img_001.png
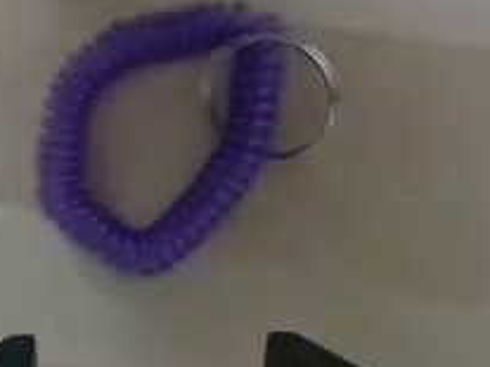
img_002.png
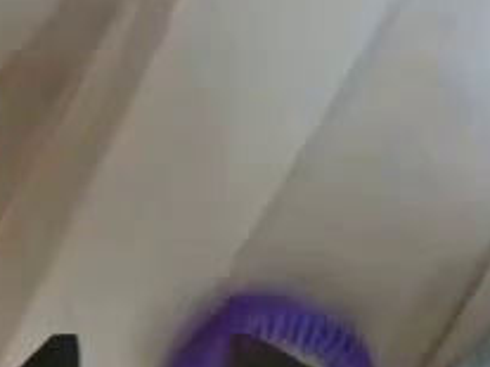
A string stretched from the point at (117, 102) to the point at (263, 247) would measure 4.2 centimetres.
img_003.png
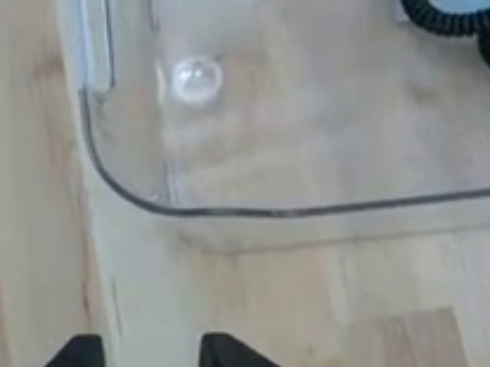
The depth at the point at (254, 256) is 32.1 centimetres.
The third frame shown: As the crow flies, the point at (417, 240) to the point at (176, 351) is 10.5 centimetres.
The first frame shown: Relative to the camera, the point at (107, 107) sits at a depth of 15.2 centimetres.
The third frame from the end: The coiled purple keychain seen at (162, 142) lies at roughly 15.1 centimetres from the camera.
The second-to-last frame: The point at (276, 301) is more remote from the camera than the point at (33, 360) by 6.6 centimetres.
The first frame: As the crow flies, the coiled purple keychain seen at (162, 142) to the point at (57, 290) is 3.7 centimetres.
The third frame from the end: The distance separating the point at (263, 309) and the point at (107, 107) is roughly 4.9 centimetres.
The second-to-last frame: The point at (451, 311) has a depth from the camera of 17.8 centimetres.
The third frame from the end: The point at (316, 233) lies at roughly 14.7 centimetres from the camera.
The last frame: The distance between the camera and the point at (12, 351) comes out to 31.2 centimetres.
